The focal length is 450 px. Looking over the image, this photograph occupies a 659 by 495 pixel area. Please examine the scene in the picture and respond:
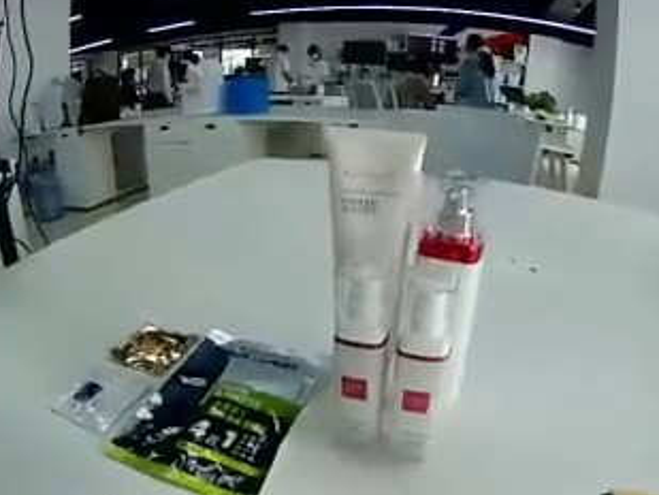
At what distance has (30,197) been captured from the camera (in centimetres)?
320.0

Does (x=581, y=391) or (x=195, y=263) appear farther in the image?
(x=195, y=263)

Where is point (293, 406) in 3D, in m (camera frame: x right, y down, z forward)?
(-0.026, 0.111, 0.300)

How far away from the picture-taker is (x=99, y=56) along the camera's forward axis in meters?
5.277

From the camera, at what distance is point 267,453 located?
0.258 metres

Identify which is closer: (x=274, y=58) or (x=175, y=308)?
(x=175, y=308)

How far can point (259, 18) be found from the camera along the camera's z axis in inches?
213.34

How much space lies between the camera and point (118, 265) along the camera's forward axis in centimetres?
55.2

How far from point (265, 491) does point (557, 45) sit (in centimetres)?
640.2

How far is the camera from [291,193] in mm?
881

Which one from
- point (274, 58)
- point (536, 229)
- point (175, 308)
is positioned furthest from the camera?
point (274, 58)

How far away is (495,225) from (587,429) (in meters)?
0.484

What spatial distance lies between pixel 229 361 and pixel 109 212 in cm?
340.6

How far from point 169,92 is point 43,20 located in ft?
5.594

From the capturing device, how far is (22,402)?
11.47 inches

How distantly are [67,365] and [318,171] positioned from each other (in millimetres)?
823

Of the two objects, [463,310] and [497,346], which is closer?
[463,310]

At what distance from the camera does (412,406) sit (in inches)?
9.25

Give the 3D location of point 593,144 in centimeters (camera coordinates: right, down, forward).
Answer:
(163.1, -70.0, 241.5)

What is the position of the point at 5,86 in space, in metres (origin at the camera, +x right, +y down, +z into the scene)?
(-3.064, -1.637, 3.243)

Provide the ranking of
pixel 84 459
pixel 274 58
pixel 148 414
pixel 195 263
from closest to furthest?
pixel 84 459 → pixel 148 414 → pixel 195 263 → pixel 274 58

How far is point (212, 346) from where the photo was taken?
372 millimetres

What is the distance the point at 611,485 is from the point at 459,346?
0.142m
